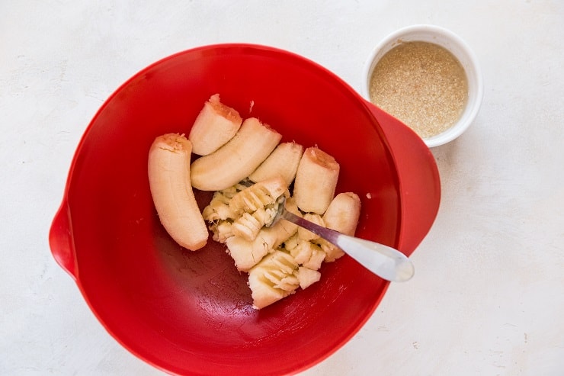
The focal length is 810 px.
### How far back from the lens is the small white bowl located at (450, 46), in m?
roughly 0.673 metres

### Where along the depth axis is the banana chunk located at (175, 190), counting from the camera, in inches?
roughly 25.7 inches

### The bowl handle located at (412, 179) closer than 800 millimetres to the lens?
yes

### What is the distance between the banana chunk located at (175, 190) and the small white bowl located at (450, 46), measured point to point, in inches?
roughly 10.1 inches

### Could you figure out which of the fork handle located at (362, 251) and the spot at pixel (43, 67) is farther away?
the spot at pixel (43, 67)

